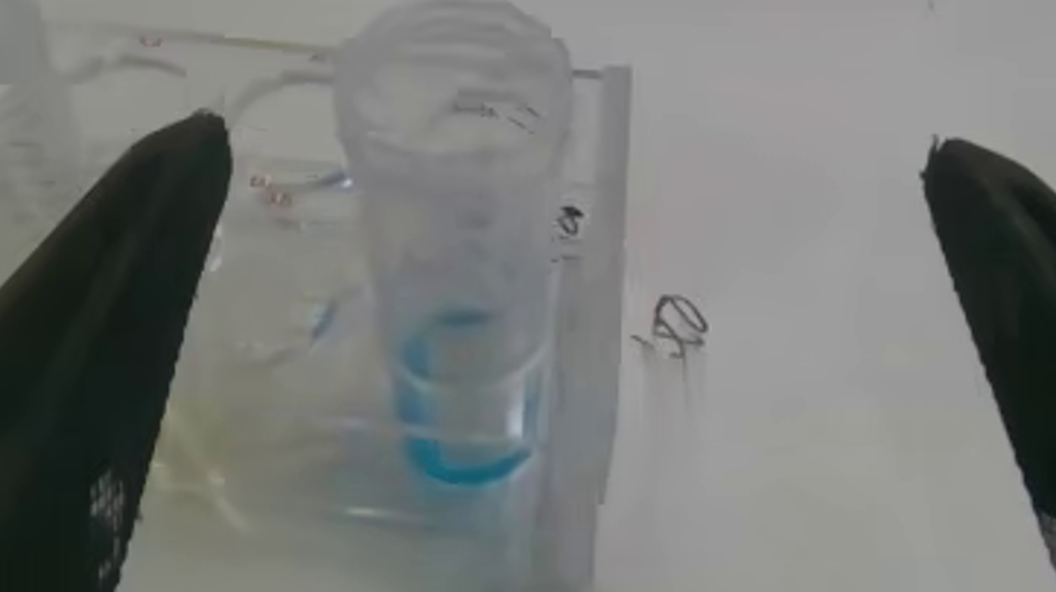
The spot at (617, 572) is 0.0 centimeters above the work surface.
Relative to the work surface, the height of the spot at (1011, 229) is 12.7 centimeters.
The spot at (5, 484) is 13.6 centimeters above the work surface.
